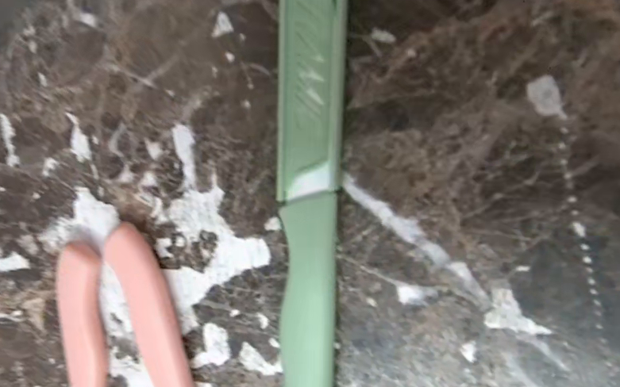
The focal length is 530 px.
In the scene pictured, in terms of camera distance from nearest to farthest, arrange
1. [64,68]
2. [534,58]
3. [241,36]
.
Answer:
[534,58], [241,36], [64,68]

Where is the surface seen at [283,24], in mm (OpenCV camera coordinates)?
(-10, -46, 168)

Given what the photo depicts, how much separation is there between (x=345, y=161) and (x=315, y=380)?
0.231 feet

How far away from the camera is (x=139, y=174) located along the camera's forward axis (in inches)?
7.66

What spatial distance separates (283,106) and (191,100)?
1.39 inches

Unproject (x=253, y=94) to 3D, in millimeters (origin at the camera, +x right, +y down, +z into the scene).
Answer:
(-20, -29, 179)

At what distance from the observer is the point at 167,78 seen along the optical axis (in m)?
0.186

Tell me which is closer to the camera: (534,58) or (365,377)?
(534,58)

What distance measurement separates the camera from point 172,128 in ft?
0.617

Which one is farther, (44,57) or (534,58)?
(44,57)

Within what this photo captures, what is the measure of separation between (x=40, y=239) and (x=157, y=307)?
0.065 meters

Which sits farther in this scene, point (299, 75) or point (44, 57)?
point (44, 57)

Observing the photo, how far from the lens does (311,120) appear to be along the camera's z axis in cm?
16.8

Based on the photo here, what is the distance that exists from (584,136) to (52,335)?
0.208m

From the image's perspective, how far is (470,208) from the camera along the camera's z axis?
0.540 feet

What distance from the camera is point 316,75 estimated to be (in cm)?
16.7

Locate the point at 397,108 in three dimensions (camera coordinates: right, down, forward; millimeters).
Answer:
(24, -22, 167)

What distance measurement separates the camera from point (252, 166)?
18.2cm

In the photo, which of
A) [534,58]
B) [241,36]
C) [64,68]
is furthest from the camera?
[64,68]

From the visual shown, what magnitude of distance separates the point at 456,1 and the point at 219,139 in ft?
0.261

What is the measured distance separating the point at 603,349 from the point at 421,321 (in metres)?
0.048

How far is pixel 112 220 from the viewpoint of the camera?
20.1 cm

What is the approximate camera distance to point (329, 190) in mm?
169
